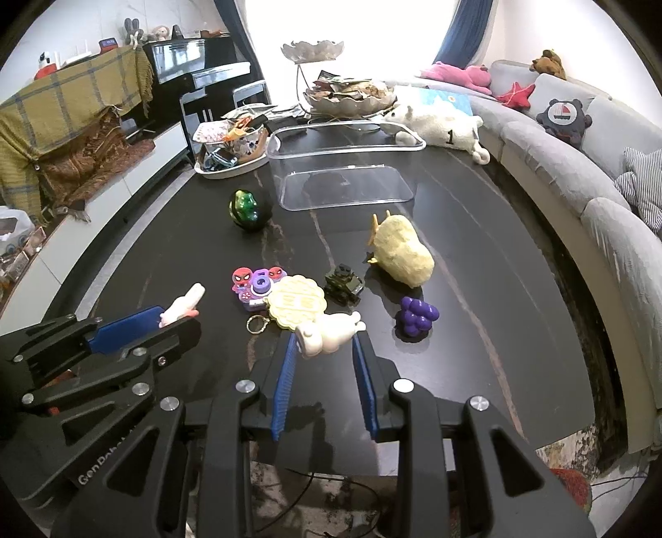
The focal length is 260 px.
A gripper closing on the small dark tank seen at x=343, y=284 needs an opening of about four centimetres.
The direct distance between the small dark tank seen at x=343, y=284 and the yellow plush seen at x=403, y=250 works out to seven centimetres.
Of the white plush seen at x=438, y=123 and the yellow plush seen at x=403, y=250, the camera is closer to the yellow plush.
